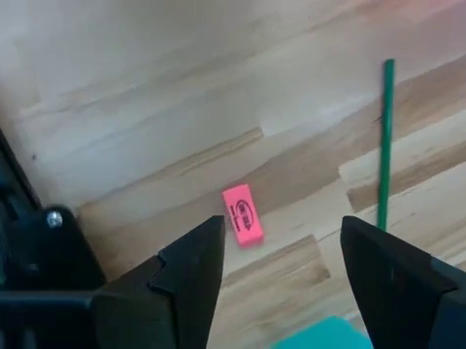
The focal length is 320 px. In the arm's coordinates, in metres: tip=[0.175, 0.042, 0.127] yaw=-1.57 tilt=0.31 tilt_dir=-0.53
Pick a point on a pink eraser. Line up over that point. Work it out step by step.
Pink eraser: at (237, 195)
Going straight down, the gripper lands at: (245, 187)
Gap right in the picture: about -0.006 m
Gap up in the picture: about -0.006 m
Picture right, in the arm's axes = (cos(yaw), sin(yaw)) = (cos(-1.57), sin(-1.57)) = (0.001, -1.000)
Picture up, in the arm's axes = (-sin(yaw), cos(yaw)) = (1.000, 0.001)
Move = gap right * picture right + gap up * picture up = -0.006 * (0.001, -1.000) + (-0.006) * (1.000, 0.001) = (-0.006, 0.006) m
Target = tip + move = (0.175, 0.042) + (-0.006, 0.006) = (0.169, 0.048) m
Distance to move = sqrt((-0.006)^2 + 0.006^2) = 0.008 m
Already lined up (within 0.02 m)? 0.008 < 0.02, so yes
